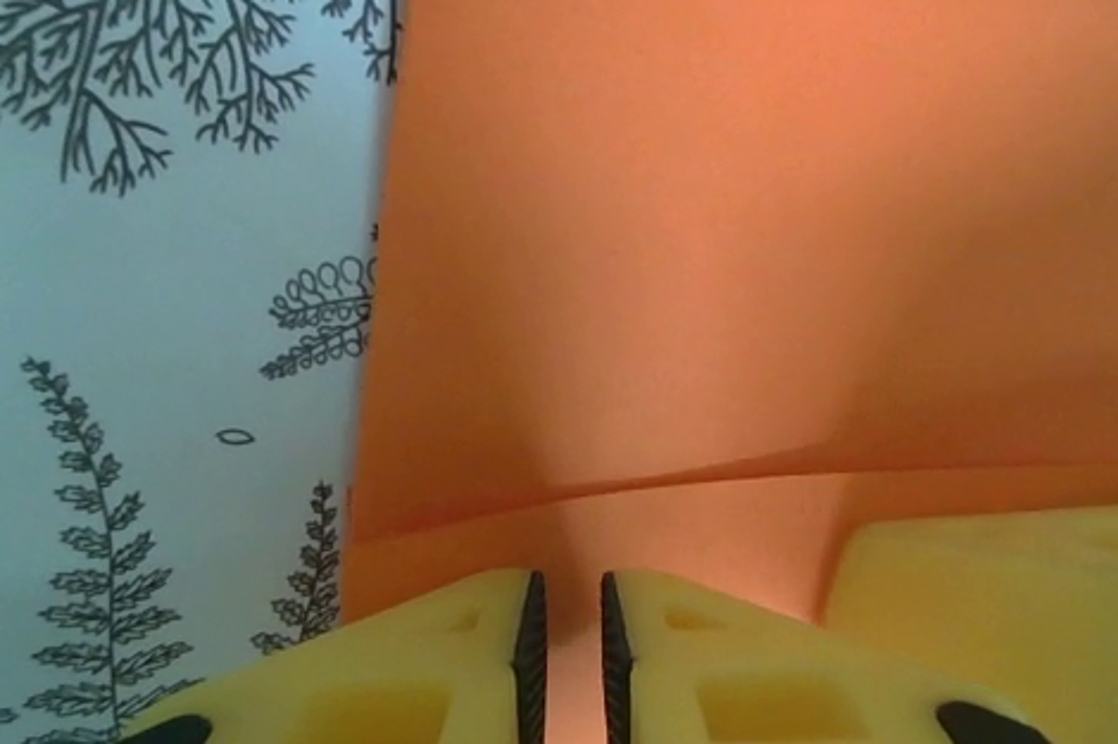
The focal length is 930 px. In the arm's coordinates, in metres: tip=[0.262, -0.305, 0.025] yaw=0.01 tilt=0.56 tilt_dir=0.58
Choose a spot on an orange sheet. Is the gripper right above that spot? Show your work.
Orange sheet: pixel (783, 172)
Where the gripper would land: (538, 573)
Error right in the picture ≈ 0.031 m
Error up in the picture ≈ 0.043 m
Picture right, in the arm's axes = (cos(yaw), sin(yaw)) = (cos(0.01), sin(0.01)) = (1.000, 0.010)
Picture up, in the arm's axes = (-sin(yaw), cos(yaw)) = (-0.010, 1.000)
Move = error right × picture right + error up × picture up = 0.031 × (1.000, 0.010) + 0.043 × (-0.010, 1.000) = (0.031, 0.043) m
Goal = tip + move = (0.262, -0.305) + (0.031, 0.043) = (0.293, -0.262) m
Distance to move = √(0.031² + 0.043²) = 0.053 m
Lined up (within 0.02 m)? 0.053 ≥ 0.02, so no
